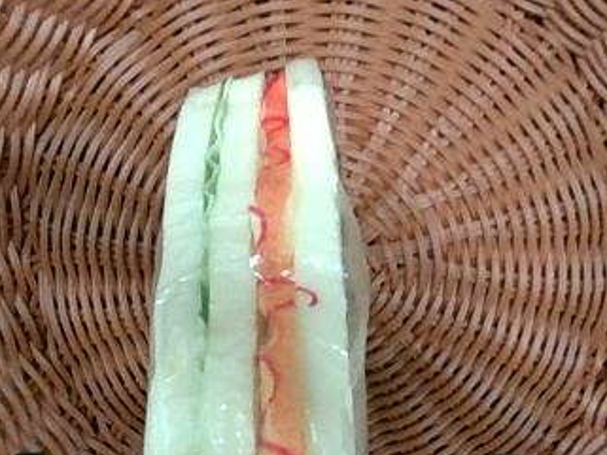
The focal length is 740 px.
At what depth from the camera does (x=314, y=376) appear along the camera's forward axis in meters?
0.175

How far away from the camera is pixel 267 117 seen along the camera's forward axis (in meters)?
0.220

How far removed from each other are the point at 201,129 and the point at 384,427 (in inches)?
5.05

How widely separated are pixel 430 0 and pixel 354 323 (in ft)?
0.390

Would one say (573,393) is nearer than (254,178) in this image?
No

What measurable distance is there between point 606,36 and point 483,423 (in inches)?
5.55

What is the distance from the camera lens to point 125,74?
0.257 m

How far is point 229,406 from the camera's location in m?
0.170

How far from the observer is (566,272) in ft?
0.835

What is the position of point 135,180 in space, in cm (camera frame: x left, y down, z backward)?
(5.9, -1.7, -26.0)

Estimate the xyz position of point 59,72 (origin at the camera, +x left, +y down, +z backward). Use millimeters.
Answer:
(84, -54, -257)

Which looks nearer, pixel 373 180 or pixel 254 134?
pixel 254 134

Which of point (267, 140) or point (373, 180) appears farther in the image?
point (373, 180)

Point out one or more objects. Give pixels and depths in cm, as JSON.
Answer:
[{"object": "sandwich", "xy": [260, 337], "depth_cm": 18.0}, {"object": "round reddish-brown wicker basket", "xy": [572, 148], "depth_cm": 24.9}]

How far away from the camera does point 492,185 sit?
0.825 feet

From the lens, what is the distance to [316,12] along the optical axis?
24.9 cm

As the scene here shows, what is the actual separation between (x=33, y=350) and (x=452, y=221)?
6.31 inches

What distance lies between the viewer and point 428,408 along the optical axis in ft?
0.874
